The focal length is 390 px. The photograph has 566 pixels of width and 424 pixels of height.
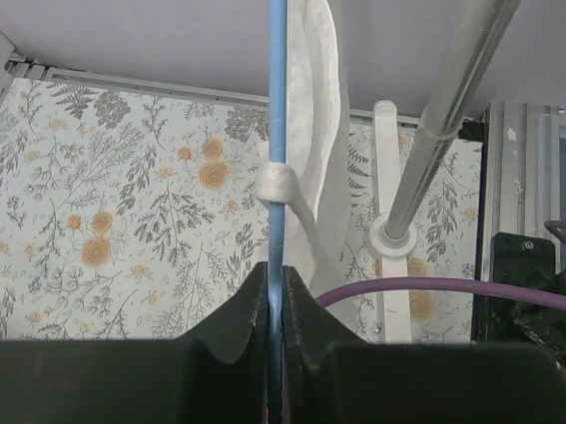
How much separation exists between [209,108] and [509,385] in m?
0.580

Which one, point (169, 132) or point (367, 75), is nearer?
point (367, 75)

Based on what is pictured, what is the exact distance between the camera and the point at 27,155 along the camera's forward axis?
56.2 cm

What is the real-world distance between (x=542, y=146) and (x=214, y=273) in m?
0.459

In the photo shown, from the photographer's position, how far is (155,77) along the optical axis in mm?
624

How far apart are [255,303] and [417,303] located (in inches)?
15.81

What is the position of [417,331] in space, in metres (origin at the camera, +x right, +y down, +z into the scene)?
(0.155, 0.137, 0.444)

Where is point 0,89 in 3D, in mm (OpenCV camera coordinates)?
(-449, -195, 618)

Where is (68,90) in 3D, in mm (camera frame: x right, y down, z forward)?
(-330, -187, 601)

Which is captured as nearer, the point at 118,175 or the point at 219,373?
the point at 219,373

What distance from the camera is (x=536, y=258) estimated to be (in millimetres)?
457

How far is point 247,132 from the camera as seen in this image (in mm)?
554

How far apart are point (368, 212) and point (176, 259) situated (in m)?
0.252

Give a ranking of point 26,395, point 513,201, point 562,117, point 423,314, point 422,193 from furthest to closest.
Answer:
point 562,117 > point 513,201 > point 423,314 > point 422,193 > point 26,395

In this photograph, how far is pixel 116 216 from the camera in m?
0.518

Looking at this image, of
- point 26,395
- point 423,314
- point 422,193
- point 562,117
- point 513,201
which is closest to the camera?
point 26,395

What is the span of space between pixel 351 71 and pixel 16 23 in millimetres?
500

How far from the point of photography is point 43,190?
540 mm

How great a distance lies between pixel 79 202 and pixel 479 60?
0.509m

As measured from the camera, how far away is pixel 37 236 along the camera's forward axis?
51.5 cm

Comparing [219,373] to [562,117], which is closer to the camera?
[219,373]

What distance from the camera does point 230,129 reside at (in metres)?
0.557

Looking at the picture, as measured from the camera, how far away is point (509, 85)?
0.511 meters
